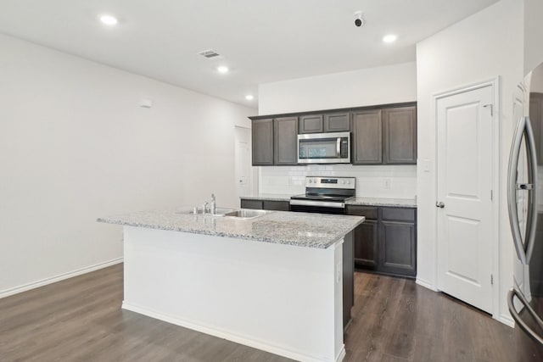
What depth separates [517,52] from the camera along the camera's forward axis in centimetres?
257

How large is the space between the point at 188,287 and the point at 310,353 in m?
1.10

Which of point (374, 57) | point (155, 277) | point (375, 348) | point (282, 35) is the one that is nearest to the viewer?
point (375, 348)

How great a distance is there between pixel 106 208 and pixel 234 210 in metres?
2.10

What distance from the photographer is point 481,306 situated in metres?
2.89

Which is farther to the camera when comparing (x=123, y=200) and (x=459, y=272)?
(x=123, y=200)

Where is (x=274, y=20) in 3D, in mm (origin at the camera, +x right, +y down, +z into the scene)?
(28, -1527, 3098)

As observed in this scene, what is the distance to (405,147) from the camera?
159 inches

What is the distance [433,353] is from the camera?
88.0 inches

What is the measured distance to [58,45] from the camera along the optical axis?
362 centimetres

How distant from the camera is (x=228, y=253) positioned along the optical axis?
8.14ft

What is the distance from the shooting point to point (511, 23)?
262cm

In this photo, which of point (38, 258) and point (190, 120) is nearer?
point (38, 258)

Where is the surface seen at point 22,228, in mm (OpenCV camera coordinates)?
(-2663, 508, 3479)

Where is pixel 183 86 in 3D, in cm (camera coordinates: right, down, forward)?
(-148, -159, 548)

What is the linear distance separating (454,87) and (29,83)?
439 cm

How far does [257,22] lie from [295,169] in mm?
2490

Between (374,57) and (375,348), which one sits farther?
(374,57)

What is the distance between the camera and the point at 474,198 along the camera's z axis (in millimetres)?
2965

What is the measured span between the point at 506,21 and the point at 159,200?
4679 millimetres

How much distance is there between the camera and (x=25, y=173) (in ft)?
11.5

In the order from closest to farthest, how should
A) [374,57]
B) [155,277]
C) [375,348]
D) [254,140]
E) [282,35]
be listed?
[375,348] → [155,277] → [282,35] → [374,57] → [254,140]

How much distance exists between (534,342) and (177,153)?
498cm
